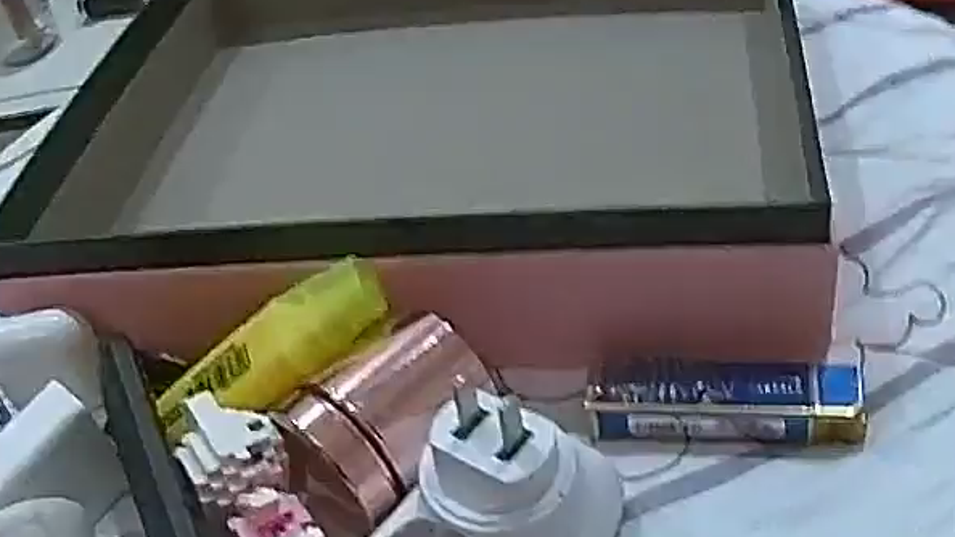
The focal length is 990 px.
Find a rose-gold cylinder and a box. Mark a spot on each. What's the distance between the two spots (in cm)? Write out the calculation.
Rose-gold cylinder: pixel (359, 423), depth ~ 25.4 cm
Box: pixel (547, 111), depth ~ 40.1 cm
Offset in the image plane ~ 12.1 cm
Depth offset = 40.1 - 25.4 = 14.7 cm
Total distance = sqrt(offset in the image plane**2 + depth offset**2) = sqrt(12.1**2 + 14.7**2) = 19.0 cm
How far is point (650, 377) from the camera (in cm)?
28.7
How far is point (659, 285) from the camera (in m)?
0.283
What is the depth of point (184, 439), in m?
0.256
